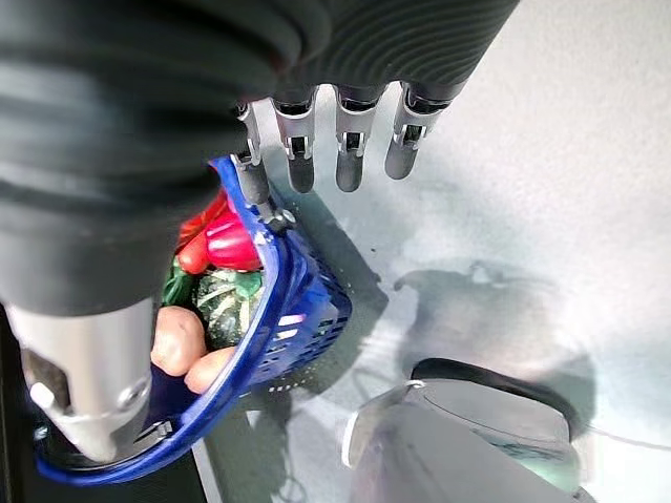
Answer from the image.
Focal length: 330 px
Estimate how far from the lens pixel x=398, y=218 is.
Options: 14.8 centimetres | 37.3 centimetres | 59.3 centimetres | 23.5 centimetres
59.3 centimetres

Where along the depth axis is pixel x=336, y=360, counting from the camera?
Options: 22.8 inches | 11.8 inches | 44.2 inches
22.8 inches

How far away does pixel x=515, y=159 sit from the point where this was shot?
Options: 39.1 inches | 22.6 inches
22.6 inches

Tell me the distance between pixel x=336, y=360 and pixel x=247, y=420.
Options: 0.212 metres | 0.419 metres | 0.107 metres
0.212 metres

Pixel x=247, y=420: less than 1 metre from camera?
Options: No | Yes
Yes

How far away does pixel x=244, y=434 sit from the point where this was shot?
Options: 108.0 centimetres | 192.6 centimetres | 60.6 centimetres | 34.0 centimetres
60.6 centimetres

